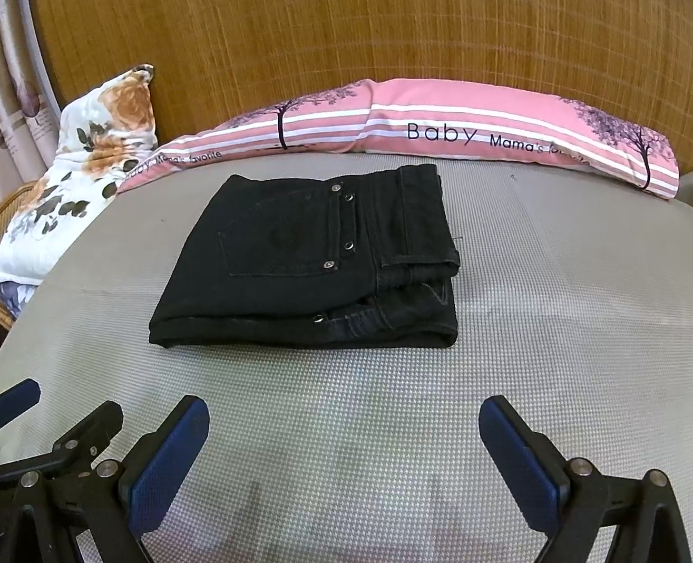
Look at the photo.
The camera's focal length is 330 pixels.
Question: depth from camera for the spot at pixel <597, 136>
Use centimetres. No need to be exact.
Answer: 34

Question: Depth difference? the spot at pixel <417, 224> vs. the spot at pixel <365, 531>. Use centimetres. No need to be exact.
Answer: 12

Question: 24 cm: is the spot at pixel <309, 171> farther than that from the camera? Answer yes or no.
Answer: yes

